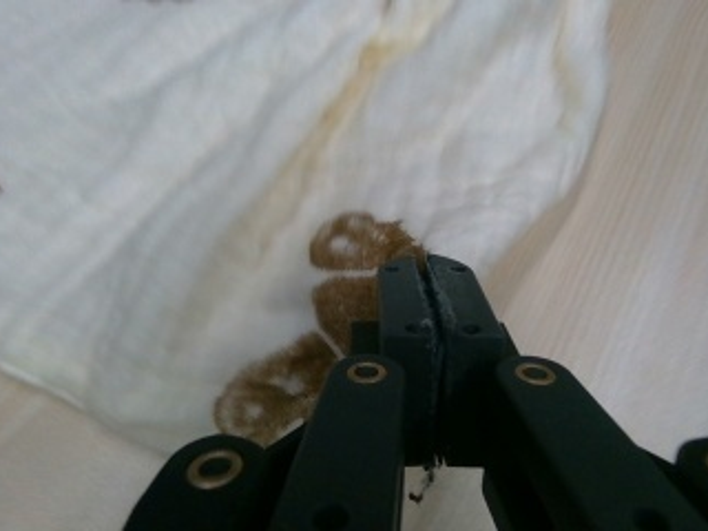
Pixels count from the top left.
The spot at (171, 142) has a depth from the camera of 6.1 inches.
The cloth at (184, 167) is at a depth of 5.9 inches.
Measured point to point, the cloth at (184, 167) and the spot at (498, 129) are 3.9 inches apart.
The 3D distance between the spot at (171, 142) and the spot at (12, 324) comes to 2.7 inches.
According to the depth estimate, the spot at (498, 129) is 6.0 inches from the camera.
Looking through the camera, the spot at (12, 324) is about 5.2 inches away.
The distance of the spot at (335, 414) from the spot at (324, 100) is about 4.8 inches.
